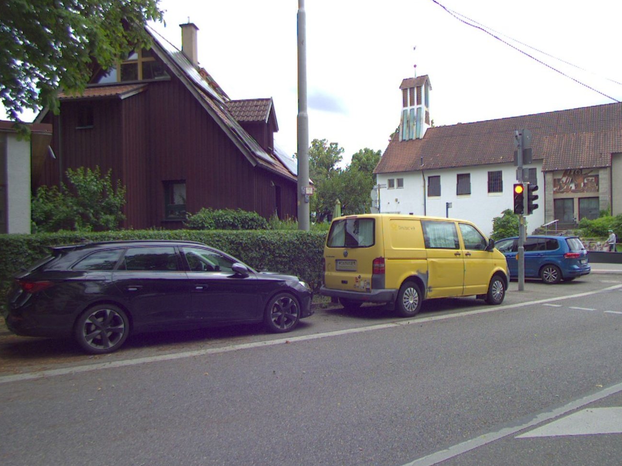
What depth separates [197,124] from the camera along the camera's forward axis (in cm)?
1627

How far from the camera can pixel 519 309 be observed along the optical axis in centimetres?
949

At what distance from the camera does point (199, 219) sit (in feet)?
47.8

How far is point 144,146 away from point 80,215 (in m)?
3.12

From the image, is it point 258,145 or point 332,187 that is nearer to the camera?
point 258,145

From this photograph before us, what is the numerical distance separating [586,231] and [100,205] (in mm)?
36340

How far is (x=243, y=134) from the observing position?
16.0m

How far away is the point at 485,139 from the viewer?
51801 mm

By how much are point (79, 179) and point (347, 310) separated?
909 centimetres

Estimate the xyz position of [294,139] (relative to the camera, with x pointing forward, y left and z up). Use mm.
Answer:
(12943, 435, 2462)

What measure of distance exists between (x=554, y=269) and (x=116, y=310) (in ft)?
47.2

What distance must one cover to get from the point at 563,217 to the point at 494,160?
29.0 ft

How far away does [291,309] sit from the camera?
7.78 meters

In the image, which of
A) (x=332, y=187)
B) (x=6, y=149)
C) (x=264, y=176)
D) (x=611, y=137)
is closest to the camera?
(x=6, y=149)

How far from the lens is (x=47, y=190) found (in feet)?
48.7

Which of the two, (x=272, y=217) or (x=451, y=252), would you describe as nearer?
(x=451, y=252)

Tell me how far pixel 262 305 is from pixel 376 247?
258cm

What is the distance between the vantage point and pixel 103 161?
15.4 m

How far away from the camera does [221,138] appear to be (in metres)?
16.1

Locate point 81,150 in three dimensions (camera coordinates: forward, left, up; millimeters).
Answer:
(15653, 7562, 2630)

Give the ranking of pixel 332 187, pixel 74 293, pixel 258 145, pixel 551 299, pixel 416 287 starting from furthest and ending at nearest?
1. pixel 332 187
2. pixel 258 145
3. pixel 551 299
4. pixel 416 287
5. pixel 74 293

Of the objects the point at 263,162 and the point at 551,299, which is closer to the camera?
the point at 551,299

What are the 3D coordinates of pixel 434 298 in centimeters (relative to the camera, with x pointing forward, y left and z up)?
(1112, -290, -149)
